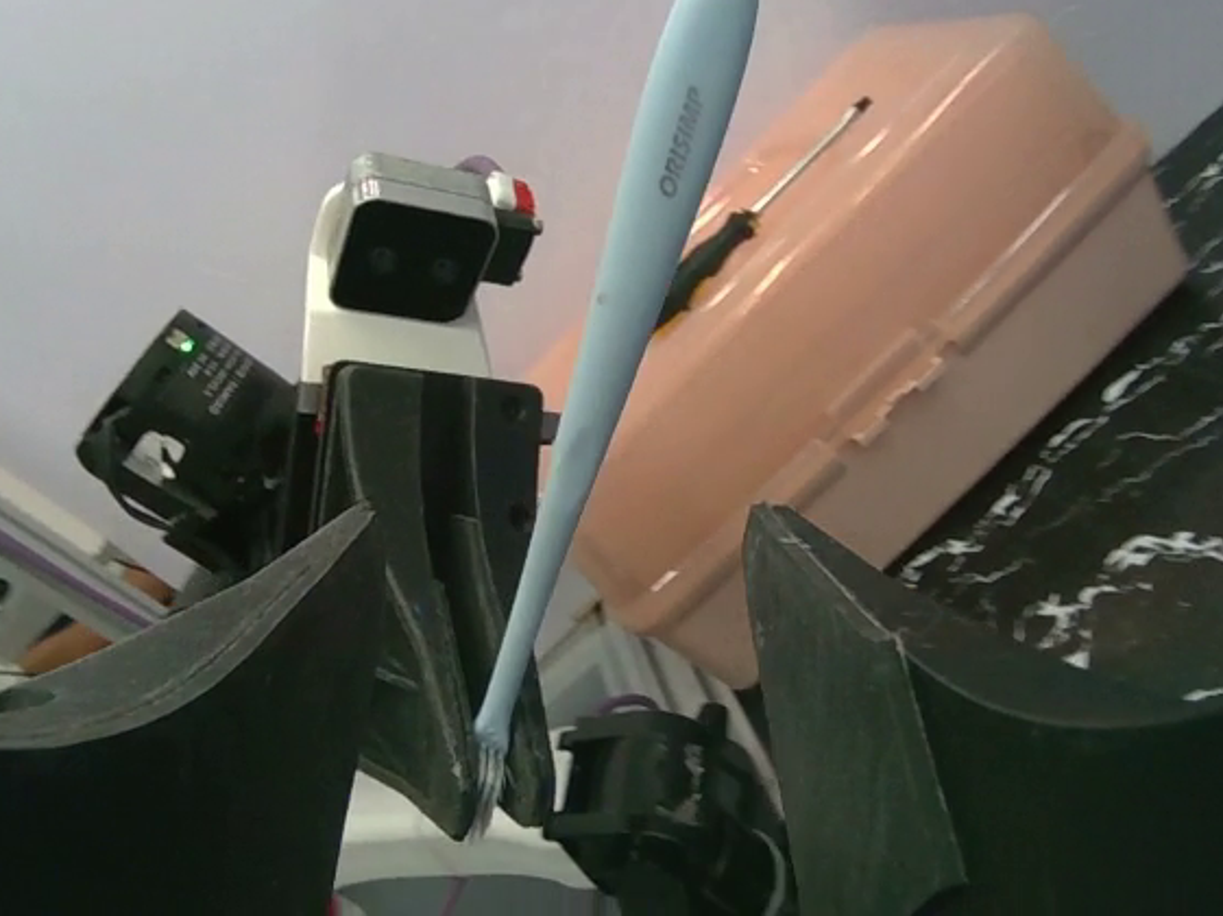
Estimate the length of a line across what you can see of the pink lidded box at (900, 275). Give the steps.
Physical size ~ 40.0 cm
Opposite edges: (589, 577), (1094, 89)
Size in the image = sqrt((1094 - 589)**2 + (577 - 89)**2) = 702 px
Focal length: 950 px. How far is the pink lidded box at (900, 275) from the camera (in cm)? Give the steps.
Distance = focal length * physical size / size in the image = 950 * 40.0 / 702 = 54.1 cm
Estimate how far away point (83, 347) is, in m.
0.657
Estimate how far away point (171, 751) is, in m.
0.069
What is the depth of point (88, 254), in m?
0.636
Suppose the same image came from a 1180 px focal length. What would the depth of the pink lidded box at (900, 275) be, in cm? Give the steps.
Distance = focal length * physical size / size in the image = 1180 * 40.0 / 702 = 67.2 cm
